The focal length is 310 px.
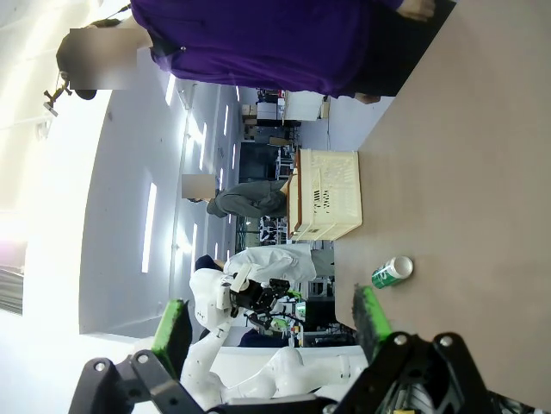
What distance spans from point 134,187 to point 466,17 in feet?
9.77

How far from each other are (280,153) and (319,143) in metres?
1.02

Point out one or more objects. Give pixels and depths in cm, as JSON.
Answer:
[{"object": "can", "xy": [393, 272], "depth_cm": 61.8}]

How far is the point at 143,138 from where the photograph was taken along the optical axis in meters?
2.96

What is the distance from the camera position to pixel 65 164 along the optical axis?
6.734 feet

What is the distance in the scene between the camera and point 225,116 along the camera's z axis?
4.99 metres

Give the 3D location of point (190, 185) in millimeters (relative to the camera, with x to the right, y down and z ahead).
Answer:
(-735, -247, 2623)

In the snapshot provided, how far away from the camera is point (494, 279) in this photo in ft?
1.16

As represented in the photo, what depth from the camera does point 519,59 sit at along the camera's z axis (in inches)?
10.73

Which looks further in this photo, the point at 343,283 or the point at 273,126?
the point at 273,126

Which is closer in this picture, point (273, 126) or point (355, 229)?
point (355, 229)

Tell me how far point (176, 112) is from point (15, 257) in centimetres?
265.9

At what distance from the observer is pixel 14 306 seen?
69.82 inches

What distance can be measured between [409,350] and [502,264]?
0.35m

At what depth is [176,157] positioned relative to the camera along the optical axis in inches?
154.22

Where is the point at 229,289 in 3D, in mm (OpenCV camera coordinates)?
(-125, 202, 815)

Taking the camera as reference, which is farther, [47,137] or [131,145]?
[131,145]

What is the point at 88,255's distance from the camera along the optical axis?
207.3cm
